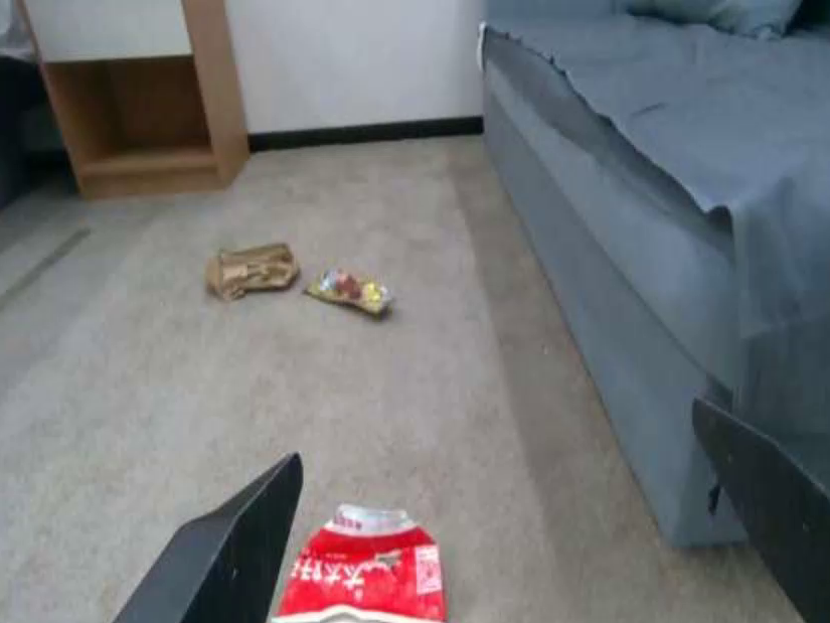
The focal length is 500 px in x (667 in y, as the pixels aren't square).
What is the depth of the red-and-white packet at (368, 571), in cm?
50.7
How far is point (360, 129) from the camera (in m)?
1.708
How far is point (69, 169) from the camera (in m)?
1.573
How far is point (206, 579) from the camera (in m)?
0.080
